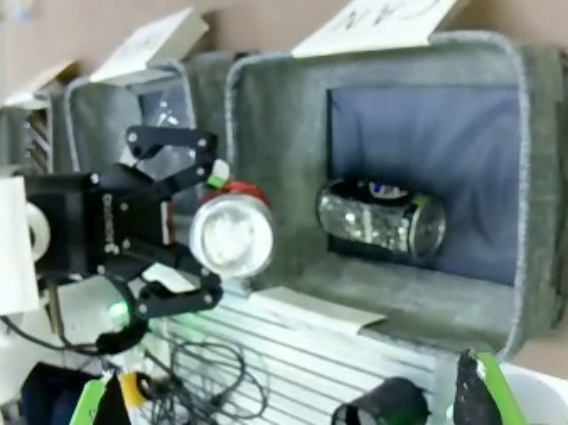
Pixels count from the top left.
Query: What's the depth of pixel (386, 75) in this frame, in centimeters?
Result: Somewhere near 52.7 cm.
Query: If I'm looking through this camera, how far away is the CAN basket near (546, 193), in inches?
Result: Depth: 14.7 in.
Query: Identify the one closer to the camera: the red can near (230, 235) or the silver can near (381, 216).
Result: The closer one is the red can.
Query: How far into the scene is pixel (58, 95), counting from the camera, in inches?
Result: I'd estimate 32.6 in.
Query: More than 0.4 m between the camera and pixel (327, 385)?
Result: yes
